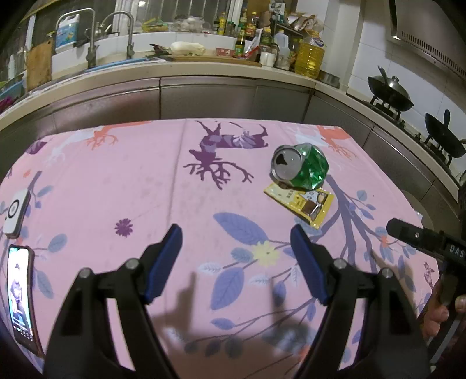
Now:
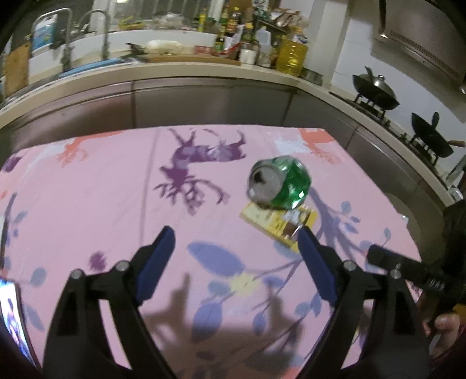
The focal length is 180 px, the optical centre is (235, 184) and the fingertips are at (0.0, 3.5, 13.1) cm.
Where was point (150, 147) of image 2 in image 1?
[179, 134]
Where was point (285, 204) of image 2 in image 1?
[305, 185]
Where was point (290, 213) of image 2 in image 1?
[309, 194]
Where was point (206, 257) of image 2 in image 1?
[231, 227]
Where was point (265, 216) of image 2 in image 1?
[286, 195]
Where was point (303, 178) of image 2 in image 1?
[321, 163]
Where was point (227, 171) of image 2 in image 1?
[251, 156]
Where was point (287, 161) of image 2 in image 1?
[306, 147]
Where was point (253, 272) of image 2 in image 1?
[275, 242]
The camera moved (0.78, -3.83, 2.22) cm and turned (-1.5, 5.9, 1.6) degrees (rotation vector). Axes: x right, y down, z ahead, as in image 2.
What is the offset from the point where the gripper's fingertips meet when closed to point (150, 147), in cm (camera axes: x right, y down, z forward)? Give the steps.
Match in image 1: (179, 134)
Lens distortion: small
With the camera's turn undone = (179, 134) rotated by (1.5, -5.9, -1.6) degrees = (156, 129)
Shift in y = 129 - 147 = -18 px
Pixels from centre = 129 - 184 = -55 px
Depth = (focal length * move down - pixels from centre * move ahead) / shift = (180 * (-3.83) - (-55) * 2.22) / (-18) = (-689.4 - (-122.1)) / (-18) = -567.3 / (-18) = 31.5 cm
Right of the camera ~ -16.4 cm
Down from the camera ~ -7.2 cm
From the fingertips = (right, down, depth) - fingertips = (-16.4, -7.2, 31.5) - (0.0, 3.5, 13.1) = (-16.4, -10.7, 18.4) cm
Between the fingers? no
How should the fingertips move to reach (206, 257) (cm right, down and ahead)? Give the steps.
Match in image 1: (231, 227)
Lens distortion: too large to triangulate
Depth by eye ~ 19.5 cm
Right of the camera ~ -3.3 cm
Down from the camera ~ 8.5 cm
From the fingertips = (right, down, depth) - fingertips = (-3.3, 8.5, 19.5) - (0.0, 3.5, 13.1) = (-3.3, 5.0, 6.4) cm
Between the fingers? no
